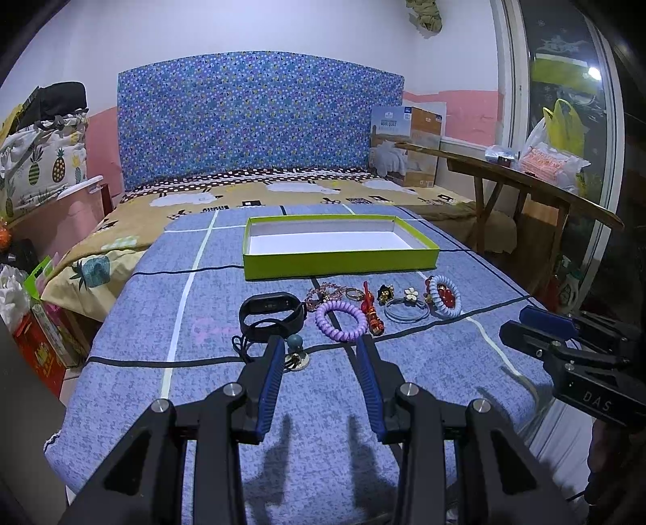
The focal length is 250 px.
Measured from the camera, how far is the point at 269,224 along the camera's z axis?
0.418 m

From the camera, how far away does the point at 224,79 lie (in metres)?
1.044

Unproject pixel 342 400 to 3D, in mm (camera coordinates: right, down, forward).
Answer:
(17, 89, 165)

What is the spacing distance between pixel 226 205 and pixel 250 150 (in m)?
0.752

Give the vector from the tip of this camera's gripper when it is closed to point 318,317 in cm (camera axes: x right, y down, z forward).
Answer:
(-0.1, 0.3, 10.4)

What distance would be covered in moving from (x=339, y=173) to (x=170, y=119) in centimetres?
114.6

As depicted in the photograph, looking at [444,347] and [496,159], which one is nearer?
[444,347]

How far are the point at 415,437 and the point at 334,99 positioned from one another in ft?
5.809

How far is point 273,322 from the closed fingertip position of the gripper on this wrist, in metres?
0.095

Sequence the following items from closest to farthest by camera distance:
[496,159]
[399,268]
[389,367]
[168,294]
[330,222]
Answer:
[389,367]
[168,294]
[399,268]
[330,222]
[496,159]

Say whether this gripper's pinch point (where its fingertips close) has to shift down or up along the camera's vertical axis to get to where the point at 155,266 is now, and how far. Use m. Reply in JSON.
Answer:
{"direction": "up", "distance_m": 0.051}

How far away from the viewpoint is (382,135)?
1415 mm

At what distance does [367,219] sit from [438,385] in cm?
34.3

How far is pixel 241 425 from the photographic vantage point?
0.209 ft

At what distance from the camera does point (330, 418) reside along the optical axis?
0.495 feet

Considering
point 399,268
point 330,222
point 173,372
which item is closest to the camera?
point 173,372

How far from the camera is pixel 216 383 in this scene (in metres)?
0.168

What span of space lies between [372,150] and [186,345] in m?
1.730

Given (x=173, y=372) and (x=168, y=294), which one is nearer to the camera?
(x=173, y=372)

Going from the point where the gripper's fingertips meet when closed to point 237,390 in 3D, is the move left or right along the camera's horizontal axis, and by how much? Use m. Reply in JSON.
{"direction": "left", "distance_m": 0.027}

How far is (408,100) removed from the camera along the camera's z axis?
4.845 feet

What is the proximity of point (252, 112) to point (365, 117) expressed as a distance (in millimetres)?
773

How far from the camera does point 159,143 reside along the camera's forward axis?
110.4 centimetres

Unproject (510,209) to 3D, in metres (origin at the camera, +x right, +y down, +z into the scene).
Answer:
(1.069, -0.382, 1.049)

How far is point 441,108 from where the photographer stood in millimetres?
1293

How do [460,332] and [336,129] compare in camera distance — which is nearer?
[460,332]

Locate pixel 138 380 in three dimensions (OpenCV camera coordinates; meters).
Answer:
(-0.151, 0.085, 0.153)
